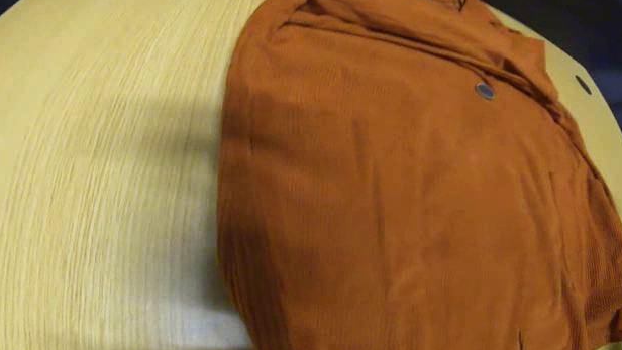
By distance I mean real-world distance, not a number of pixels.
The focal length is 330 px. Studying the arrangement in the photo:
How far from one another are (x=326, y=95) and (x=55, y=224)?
0.197 metres

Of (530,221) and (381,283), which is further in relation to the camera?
(530,221)

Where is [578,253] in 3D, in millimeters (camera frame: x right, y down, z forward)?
(268, 67, 232)

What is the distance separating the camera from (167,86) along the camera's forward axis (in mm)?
202

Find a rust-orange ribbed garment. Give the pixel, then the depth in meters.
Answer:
(406, 209), 0.197 meters

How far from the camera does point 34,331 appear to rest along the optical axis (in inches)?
4.63

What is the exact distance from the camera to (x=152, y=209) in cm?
16.6

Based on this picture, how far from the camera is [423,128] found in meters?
0.228

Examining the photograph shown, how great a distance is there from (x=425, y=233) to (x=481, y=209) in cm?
6.0

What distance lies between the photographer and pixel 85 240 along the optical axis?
14.9 cm

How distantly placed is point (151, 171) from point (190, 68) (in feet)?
0.308

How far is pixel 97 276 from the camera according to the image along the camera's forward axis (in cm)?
14.3

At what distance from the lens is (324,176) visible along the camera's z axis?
0.189 metres

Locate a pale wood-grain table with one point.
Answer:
(61, 209)

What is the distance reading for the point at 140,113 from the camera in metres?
0.189

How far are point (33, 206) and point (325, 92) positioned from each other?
21.0cm

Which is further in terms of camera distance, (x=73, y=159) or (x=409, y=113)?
(x=409, y=113)

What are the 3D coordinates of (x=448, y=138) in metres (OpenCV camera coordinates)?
(0.104, -0.036, 0.232)
